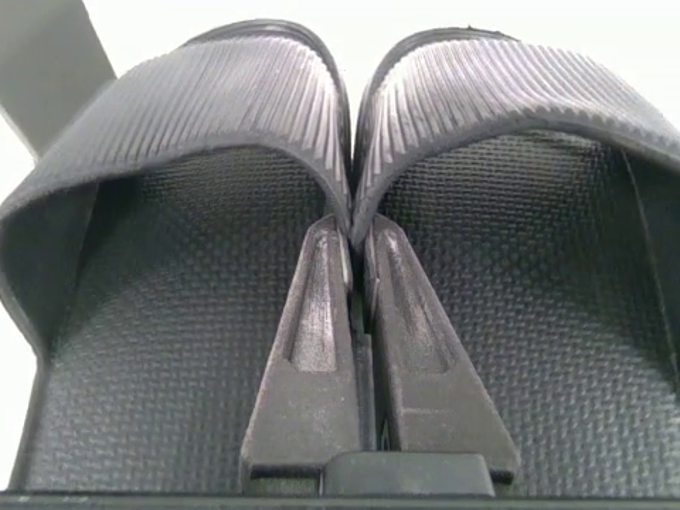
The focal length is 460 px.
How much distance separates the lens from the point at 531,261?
13.3 centimetres

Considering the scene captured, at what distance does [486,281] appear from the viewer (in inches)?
5.22

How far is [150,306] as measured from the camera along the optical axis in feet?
0.416

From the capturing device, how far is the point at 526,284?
5.30 inches

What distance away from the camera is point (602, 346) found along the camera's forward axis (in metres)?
0.131

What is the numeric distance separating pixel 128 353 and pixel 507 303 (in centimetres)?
10.7

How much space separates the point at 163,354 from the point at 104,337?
17mm

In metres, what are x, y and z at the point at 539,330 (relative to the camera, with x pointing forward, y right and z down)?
(0.132, 0.056, 0.021)

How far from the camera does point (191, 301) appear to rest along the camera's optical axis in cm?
12.7

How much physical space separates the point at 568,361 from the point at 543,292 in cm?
2.0

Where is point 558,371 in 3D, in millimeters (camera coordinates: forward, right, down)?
(128, 60, 32)

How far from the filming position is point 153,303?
0.416ft

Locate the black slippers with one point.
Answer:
[224, 213]

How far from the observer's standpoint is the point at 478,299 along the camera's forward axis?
0.132m
